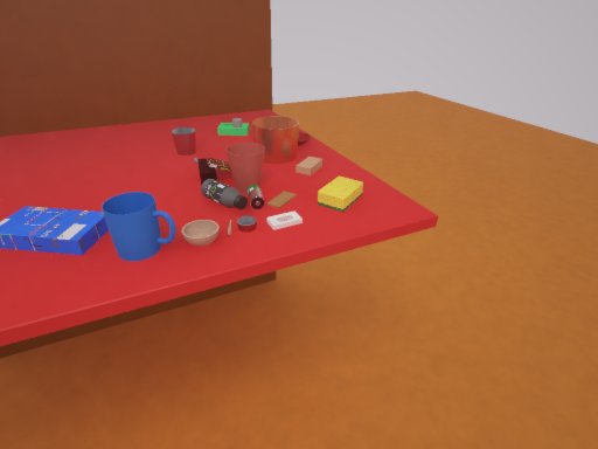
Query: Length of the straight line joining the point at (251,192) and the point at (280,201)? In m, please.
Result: about 0.07m
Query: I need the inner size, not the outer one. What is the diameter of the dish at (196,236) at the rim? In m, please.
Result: about 0.06m
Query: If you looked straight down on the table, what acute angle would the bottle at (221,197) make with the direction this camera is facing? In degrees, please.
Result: about 51°
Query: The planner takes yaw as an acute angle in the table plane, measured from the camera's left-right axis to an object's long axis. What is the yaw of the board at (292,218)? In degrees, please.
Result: about 27°
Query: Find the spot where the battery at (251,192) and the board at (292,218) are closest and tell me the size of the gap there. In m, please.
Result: about 0.05m
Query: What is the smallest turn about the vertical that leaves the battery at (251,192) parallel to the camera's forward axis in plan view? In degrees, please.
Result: about 15°
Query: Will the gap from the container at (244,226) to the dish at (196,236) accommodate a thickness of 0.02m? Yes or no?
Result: yes
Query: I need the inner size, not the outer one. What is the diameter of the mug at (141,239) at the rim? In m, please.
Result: about 0.08m
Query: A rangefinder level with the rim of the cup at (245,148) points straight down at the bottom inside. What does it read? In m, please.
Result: about 0.09m
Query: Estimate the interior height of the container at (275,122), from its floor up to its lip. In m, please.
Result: about 0.10m
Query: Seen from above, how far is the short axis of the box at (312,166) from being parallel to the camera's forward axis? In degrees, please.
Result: about 63°
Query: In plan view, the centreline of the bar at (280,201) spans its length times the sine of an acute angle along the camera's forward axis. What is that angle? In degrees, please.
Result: about 60°
